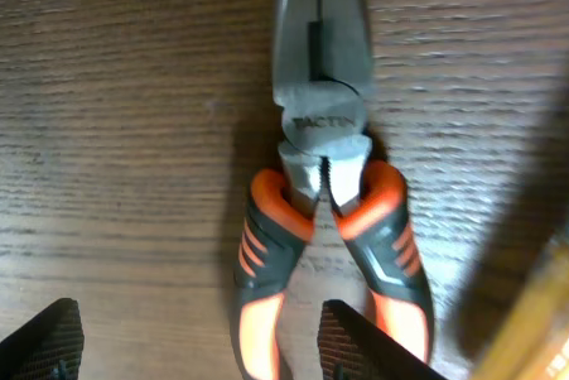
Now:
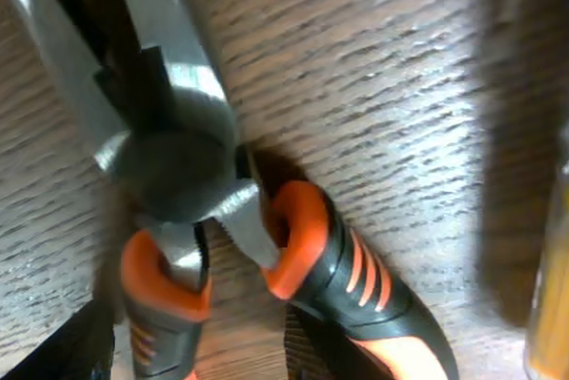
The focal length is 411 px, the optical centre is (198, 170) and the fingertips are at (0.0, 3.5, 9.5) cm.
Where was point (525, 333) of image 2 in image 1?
[470, 364]
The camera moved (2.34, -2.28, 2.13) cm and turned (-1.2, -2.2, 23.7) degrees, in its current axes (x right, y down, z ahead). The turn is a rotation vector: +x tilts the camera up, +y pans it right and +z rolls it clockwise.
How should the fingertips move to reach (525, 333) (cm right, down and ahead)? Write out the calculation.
In image 1: (470, 364)
Lens distortion: small
Corrected for the turn = (470, 364) rotated by (1.2, 2.2, -23.7) degrees = (546, 228)
Disparity in y = 228 - 333 = -105 px
Pixels from centre = 228 - 170 = 58 px
Depth = (focal length * move down - pixels from centre * move ahead) / disparity = (411 * (-2.28) - 58 * 2.13) / (-105) = (-937.08 - 123.54) / (-105) = -1060.62 / (-105) = 10.1 cm
Right of the camera: about 8.2 cm
Down from the camera: about 4.1 cm
From the fingertips = (right, down, depth) - fingertips = (8.2, 4.1, 10.1) - (0.0, 3.5, 9.5) = (8.2, 0.6, 0.6) cm
Would the fingertips close on that exact spot? no
